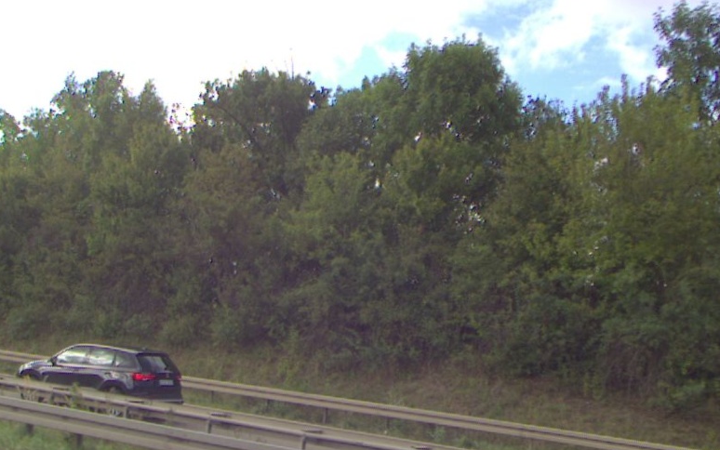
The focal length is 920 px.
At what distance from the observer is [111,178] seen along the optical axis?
36760 millimetres

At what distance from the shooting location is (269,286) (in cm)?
3134

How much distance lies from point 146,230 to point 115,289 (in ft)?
8.58

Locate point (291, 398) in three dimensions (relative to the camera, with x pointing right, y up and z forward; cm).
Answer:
(-198, -477, 2601)

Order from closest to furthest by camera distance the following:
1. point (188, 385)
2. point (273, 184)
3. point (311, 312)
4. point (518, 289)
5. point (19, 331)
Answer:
point (188, 385), point (518, 289), point (311, 312), point (19, 331), point (273, 184)

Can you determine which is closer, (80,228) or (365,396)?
(365,396)

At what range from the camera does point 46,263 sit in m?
36.5

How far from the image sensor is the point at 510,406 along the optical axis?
25514 mm

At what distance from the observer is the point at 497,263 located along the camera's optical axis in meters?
28.6

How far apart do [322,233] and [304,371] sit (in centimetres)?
444

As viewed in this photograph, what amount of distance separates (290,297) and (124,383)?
441 inches

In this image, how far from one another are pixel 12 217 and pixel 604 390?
83.0 ft

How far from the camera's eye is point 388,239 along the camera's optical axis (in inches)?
1276

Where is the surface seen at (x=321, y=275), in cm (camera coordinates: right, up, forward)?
(-134, -166, 3135)

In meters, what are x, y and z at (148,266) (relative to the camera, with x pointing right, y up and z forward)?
(-7.98, -1.49, 34.27)

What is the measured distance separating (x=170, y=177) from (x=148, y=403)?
20.8 metres

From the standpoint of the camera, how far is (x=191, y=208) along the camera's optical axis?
32.6m

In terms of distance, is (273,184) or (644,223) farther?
(273,184)

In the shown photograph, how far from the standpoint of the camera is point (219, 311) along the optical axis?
104ft

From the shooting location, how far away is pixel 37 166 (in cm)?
4193

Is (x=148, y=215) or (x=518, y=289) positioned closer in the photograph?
(x=518, y=289)

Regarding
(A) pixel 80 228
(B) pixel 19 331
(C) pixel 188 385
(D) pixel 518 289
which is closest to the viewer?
(C) pixel 188 385

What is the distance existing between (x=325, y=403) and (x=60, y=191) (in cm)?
2066
